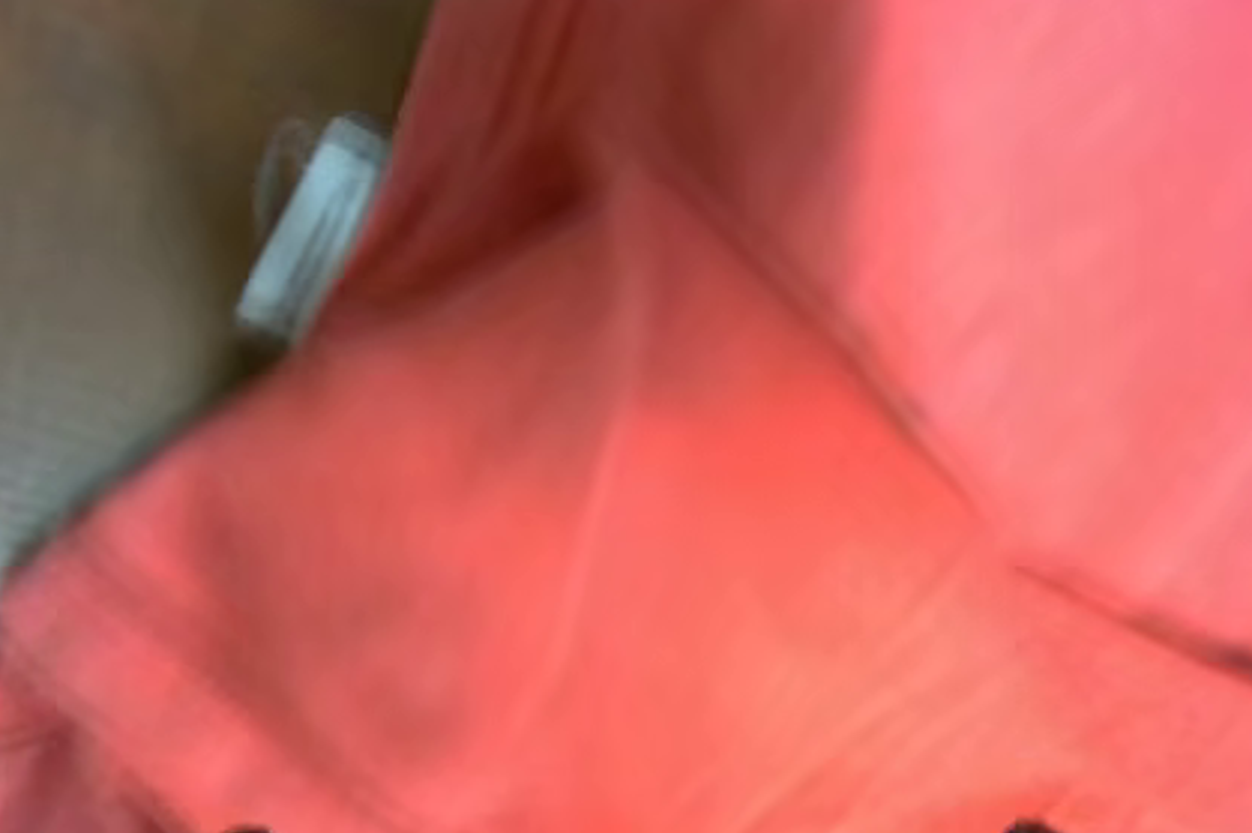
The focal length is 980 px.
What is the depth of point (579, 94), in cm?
17.5
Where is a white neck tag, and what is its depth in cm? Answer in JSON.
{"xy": [313, 223], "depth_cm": 16.4}
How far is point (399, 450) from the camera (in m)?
0.17
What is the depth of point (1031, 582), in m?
0.23
